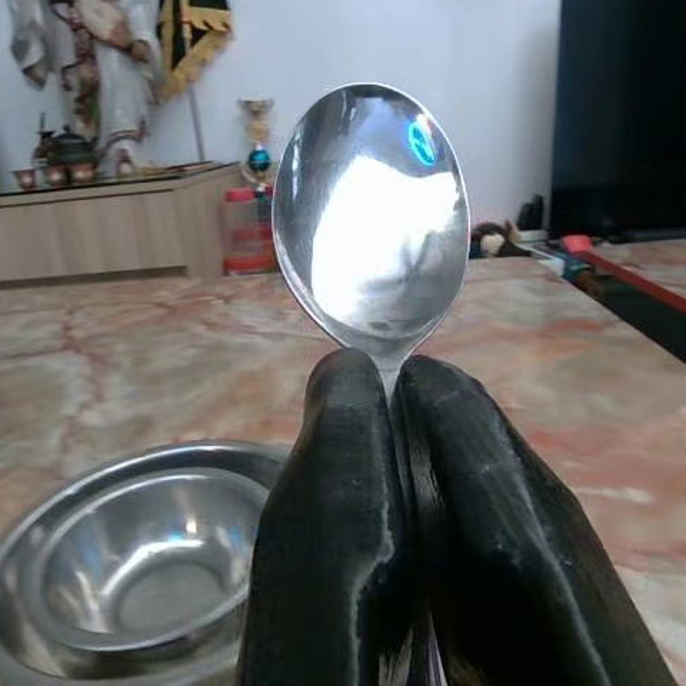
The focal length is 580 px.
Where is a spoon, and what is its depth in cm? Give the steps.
Position in the image: (370, 216)
Opposite edges: (304, 307), (440, 129)
Span in pixels = √((440 - 304)² + (307 - 129)²) = 224 px
Actual span ≈ 4.9 cm
Depth = focal length · actual span / span in pixels = 580 · 4.9 / 224 = 12.7 cm
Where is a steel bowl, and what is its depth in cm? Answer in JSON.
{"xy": [129, 566], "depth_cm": 28.5}
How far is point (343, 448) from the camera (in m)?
0.07
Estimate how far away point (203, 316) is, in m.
0.76
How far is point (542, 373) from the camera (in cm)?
49.8
